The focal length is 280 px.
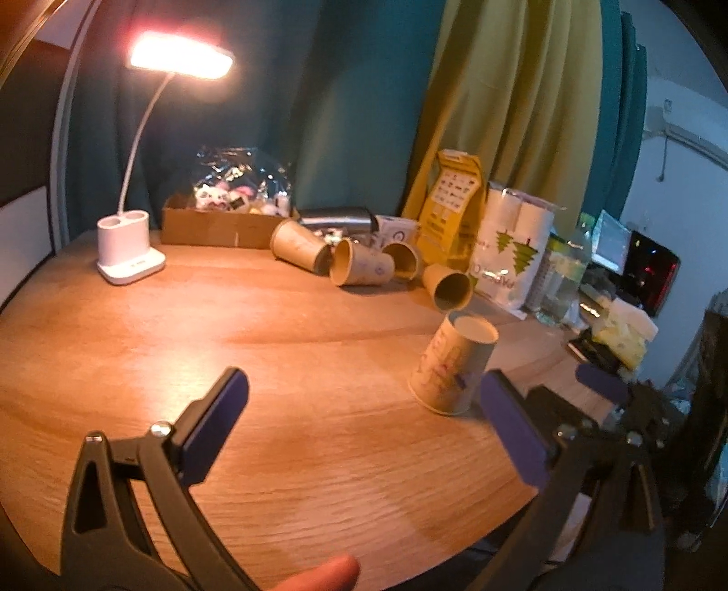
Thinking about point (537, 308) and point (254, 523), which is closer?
point (254, 523)

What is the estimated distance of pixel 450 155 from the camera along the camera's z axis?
51.4cm

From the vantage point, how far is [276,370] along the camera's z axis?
0.25 meters

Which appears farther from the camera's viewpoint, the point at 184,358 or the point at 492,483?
the point at 184,358

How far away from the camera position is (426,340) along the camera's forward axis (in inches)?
13.93

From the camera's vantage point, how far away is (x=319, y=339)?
30.6 cm

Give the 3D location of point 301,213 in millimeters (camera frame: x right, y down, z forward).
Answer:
(-120, -162, 533)

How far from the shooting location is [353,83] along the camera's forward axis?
16.72 inches

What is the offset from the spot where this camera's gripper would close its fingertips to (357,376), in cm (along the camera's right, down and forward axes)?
(-0.4, 4.6, 13.9)

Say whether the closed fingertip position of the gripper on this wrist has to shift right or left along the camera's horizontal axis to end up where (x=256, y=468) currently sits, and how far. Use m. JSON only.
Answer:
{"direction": "left", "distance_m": 0.073}

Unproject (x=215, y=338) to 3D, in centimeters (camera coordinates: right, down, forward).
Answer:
(-15.2, 4.5, 26.0)

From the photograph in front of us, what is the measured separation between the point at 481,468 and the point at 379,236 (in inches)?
16.54

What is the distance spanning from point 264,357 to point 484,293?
43.4 centimetres

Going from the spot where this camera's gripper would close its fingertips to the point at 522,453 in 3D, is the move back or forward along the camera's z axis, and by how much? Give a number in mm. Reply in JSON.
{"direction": "back", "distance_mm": 63}

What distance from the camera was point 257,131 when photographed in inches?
18.06

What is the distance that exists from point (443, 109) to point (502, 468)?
0.65m

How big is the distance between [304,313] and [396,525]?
0.862 ft

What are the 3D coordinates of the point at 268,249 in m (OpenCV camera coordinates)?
(-0.171, -0.083, 0.487)

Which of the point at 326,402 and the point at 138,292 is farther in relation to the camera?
the point at 138,292

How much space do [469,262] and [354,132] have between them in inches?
14.43

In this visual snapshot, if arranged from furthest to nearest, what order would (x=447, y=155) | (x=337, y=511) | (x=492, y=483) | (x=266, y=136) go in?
1. (x=447, y=155)
2. (x=266, y=136)
3. (x=492, y=483)
4. (x=337, y=511)

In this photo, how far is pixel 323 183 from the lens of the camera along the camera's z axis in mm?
543

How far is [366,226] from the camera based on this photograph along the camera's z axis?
561 millimetres

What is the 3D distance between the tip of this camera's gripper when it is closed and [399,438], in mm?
122

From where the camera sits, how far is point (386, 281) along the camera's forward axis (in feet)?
1.47

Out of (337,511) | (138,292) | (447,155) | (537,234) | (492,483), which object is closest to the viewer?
(337,511)

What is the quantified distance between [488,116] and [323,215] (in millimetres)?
511
